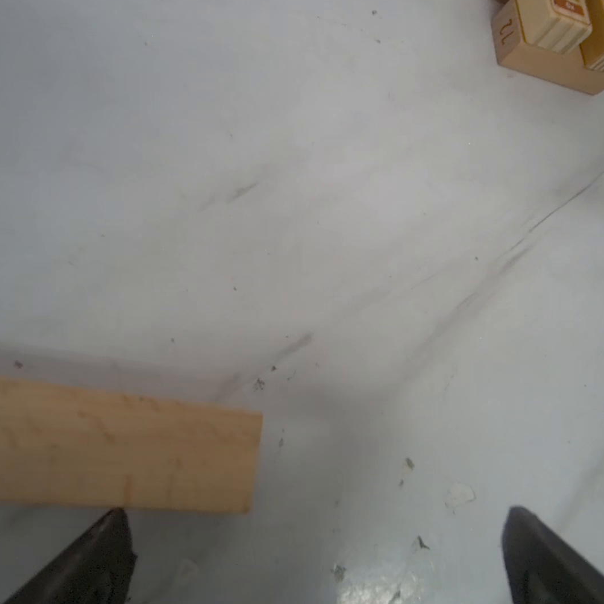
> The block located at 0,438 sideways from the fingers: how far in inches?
2.8 in to the left
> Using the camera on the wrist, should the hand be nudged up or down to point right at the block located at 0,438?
up
